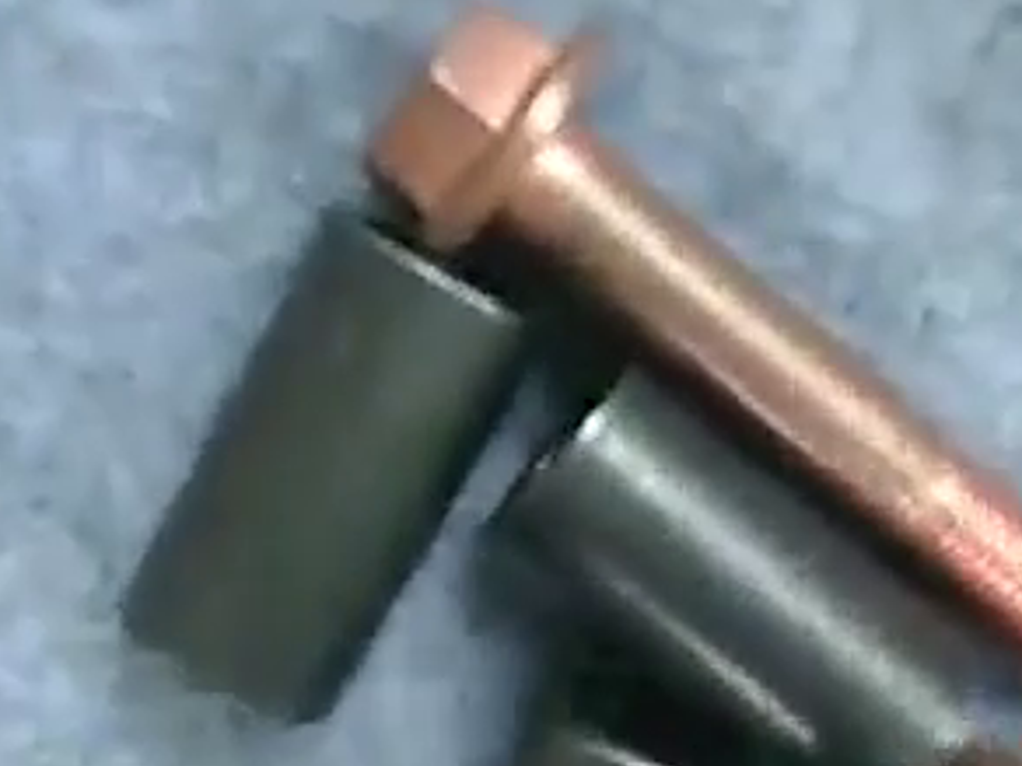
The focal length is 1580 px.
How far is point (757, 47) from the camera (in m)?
0.109
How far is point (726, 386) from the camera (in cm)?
11.1
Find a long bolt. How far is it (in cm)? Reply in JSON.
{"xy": [799, 376], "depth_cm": 11.1}
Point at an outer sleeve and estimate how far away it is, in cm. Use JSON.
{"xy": [320, 463], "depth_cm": 11.0}
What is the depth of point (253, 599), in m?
0.113
